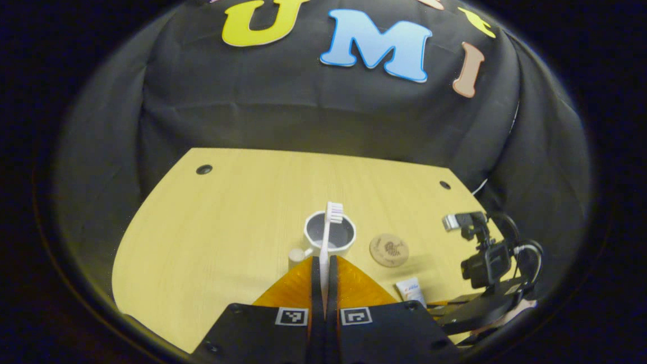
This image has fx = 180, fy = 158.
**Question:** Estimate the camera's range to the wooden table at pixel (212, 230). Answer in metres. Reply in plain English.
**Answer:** The wooden table at pixel (212, 230) has a depth from the camera of 0.349 meters.

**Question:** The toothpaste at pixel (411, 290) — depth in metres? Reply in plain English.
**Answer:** The photo places the toothpaste at pixel (411, 290) at a depth of 0.266 meters.

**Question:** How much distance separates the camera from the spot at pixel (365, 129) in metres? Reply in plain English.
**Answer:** The photo places the spot at pixel (365, 129) at a depth of 0.673 meters.

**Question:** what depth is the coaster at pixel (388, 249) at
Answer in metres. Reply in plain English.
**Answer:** Along the camera's viewing axis, the coaster at pixel (388, 249) is 0.367 meters out.

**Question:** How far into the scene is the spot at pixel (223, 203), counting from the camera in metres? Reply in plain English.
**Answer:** The spot at pixel (223, 203) sits 0.424 meters from the camera.

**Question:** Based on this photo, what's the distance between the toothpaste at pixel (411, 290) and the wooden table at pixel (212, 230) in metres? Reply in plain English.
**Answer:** The vector from the toothpaste at pixel (411, 290) to the wooden table at pixel (212, 230) has a length of 0.462 meters.

